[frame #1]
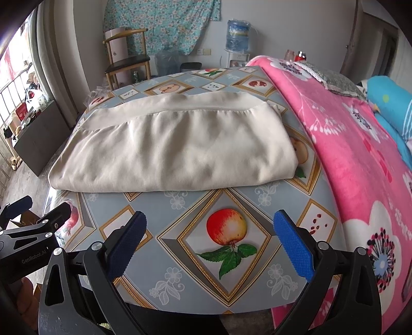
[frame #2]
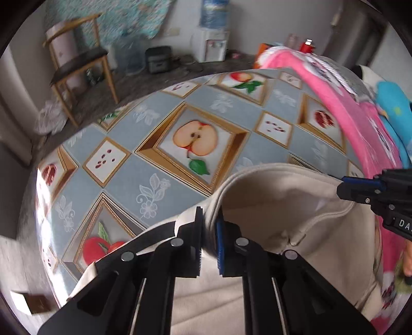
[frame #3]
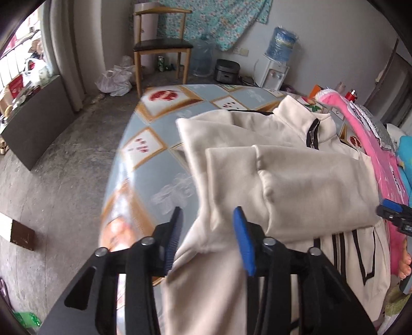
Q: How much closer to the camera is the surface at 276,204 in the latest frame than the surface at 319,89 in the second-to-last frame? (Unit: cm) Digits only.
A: 15.1
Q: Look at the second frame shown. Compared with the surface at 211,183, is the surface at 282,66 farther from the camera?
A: yes
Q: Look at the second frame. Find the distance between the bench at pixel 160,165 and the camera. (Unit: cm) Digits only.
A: 20.3
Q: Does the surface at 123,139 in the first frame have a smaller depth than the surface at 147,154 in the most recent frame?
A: no
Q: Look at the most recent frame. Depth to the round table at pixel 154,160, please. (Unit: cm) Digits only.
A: 20.7
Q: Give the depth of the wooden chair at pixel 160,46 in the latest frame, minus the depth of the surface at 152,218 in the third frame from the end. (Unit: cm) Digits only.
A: 54.0
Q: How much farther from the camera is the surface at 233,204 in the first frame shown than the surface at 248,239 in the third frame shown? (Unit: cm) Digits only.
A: 12.9
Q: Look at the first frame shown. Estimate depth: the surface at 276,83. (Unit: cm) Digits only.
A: 45.0
